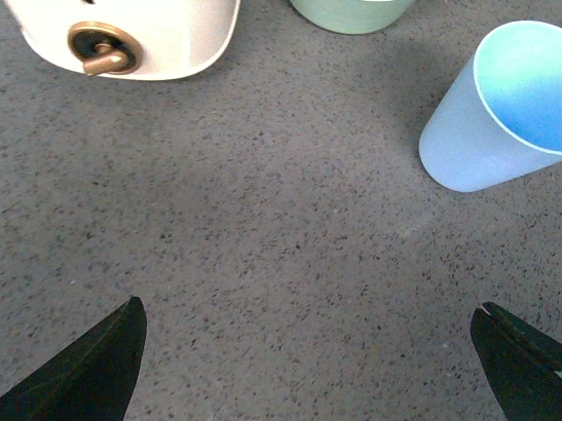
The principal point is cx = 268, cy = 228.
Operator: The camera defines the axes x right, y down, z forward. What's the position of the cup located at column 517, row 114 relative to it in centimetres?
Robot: (15.7, -7.2, 25.7)
